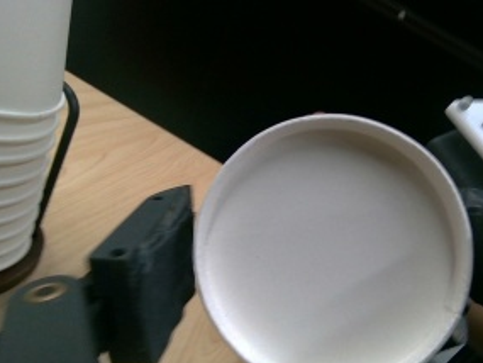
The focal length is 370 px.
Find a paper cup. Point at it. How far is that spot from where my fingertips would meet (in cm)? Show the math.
Where the fingertips would meet: pixel (320, 210), depth ≈ 11.2 cm
Paper cup: pixel (334, 255), depth ≈ 9.4 cm
Forward = object depth - fingertip depth = 9.4 - 11.2 = -1.8 cm
Right of the fingertips ≈ 0.2 cm
Down from the fingertips ≈ 1.1 cm
Distance = sqrt(forward^2 + right^2 + down^2) = sqrt((-1.8)^2 + 0.2^2 + 1.1^2) = 2.1 cm
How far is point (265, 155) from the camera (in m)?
0.092
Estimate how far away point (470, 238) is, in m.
0.087
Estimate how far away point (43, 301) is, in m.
0.065
